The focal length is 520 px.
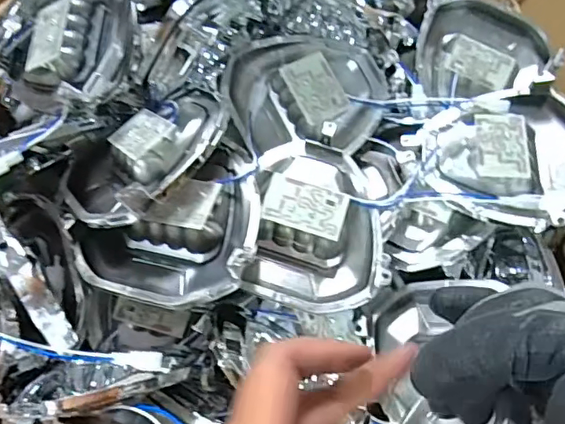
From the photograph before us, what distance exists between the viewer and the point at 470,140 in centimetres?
43.2

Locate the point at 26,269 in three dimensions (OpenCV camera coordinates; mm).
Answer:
(-152, 34, 306)

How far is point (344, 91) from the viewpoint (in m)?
0.444

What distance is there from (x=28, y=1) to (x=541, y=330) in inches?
18.45

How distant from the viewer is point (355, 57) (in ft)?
1.525

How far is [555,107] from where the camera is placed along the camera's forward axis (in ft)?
1.459

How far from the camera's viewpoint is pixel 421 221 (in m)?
0.434

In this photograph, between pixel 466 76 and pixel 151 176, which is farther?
pixel 466 76

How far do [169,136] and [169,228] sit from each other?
0.226ft

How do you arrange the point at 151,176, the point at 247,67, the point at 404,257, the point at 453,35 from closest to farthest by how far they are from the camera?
the point at 151,176
the point at 404,257
the point at 247,67
the point at 453,35

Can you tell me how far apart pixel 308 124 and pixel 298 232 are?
10.2 centimetres

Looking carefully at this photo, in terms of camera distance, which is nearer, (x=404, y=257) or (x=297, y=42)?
(x=404, y=257)

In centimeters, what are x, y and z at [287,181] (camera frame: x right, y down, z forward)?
(0.4, -2.3, 39.3)

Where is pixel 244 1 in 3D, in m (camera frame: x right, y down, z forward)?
(-0.033, -0.184, 0.452)

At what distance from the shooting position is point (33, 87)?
453 mm

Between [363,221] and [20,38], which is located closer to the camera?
[363,221]

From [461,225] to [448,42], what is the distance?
0.676ft

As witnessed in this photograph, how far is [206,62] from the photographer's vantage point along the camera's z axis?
1.465 ft

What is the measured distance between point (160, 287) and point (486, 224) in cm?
26.3

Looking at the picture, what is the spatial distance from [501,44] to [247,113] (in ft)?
0.951

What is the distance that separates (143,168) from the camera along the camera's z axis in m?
0.368

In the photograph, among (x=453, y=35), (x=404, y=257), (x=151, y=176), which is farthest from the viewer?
(x=453, y=35)

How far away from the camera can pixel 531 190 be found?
41.5cm
